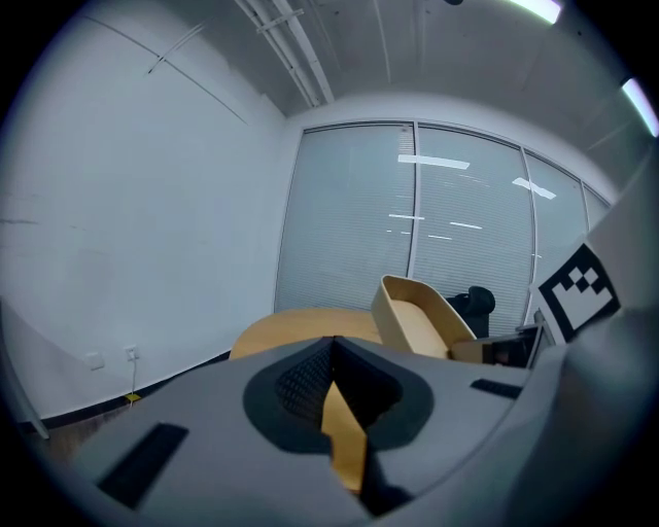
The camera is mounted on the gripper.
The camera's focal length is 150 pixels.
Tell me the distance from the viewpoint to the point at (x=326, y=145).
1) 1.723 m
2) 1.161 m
2
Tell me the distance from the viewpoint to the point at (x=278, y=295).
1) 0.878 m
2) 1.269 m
2
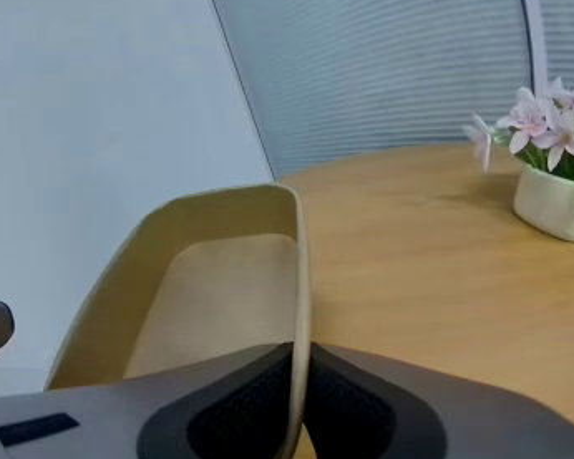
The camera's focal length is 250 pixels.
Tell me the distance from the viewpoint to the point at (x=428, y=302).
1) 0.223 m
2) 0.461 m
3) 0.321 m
1
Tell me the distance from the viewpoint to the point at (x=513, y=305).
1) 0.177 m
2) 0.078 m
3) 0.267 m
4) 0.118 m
1
